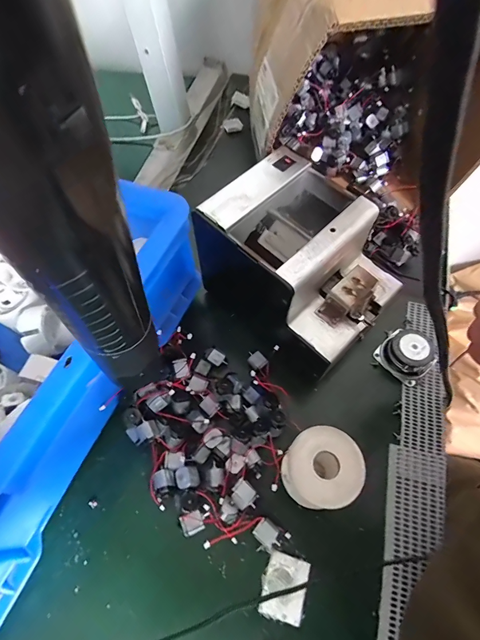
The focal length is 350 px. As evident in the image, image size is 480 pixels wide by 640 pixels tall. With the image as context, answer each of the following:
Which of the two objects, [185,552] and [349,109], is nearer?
[185,552]

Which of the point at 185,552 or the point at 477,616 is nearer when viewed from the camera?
the point at 477,616

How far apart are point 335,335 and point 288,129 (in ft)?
1.196

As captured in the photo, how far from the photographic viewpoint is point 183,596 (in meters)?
0.303

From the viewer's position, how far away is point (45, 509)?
0.304 m

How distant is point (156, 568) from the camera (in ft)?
1.025

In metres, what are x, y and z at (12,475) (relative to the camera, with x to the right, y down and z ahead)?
(-0.147, 0.101, 0.226)

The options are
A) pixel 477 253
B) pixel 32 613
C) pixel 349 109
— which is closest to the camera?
pixel 32 613

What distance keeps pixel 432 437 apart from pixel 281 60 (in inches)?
15.71

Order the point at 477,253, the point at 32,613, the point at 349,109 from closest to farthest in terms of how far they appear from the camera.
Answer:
the point at 32,613 → the point at 349,109 → the point at 477,253

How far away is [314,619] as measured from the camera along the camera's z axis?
29.5cm

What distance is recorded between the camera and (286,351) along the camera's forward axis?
1.306 ft

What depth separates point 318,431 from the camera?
1.002 ft

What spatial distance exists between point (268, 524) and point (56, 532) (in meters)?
0.195

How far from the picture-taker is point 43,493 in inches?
11.97

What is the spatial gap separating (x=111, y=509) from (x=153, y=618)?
0.312ft

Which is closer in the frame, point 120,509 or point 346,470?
point 346,470

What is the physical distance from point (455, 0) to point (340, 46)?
23.4 centimetres

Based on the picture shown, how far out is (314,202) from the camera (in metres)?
0.363

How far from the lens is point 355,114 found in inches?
20.19

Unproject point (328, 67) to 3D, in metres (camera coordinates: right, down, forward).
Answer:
(0.135, -0.384, 0.529)

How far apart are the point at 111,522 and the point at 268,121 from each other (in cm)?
42.1

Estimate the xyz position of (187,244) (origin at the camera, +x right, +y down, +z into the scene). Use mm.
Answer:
(-55, -78, 359)
